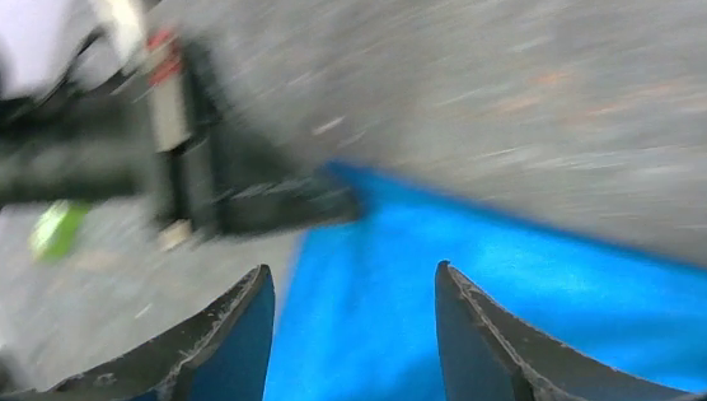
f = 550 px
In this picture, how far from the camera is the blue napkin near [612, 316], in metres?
0.210 m
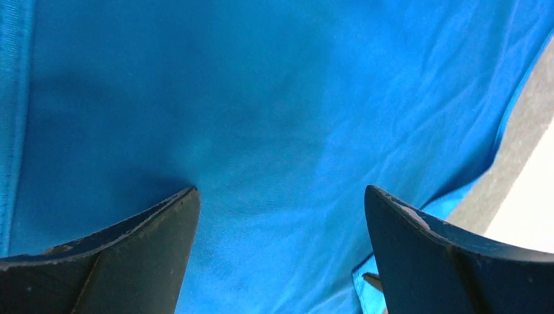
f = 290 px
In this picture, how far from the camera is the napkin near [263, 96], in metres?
0.153 m
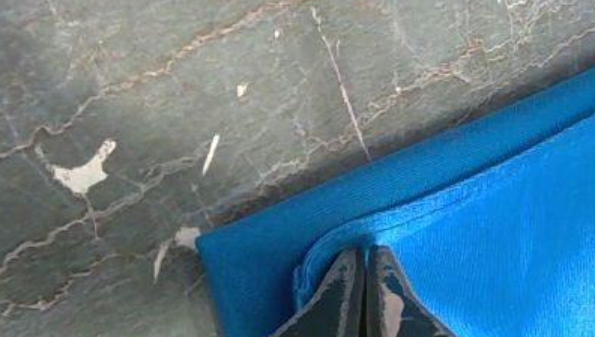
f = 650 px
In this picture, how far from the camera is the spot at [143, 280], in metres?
0.125 m
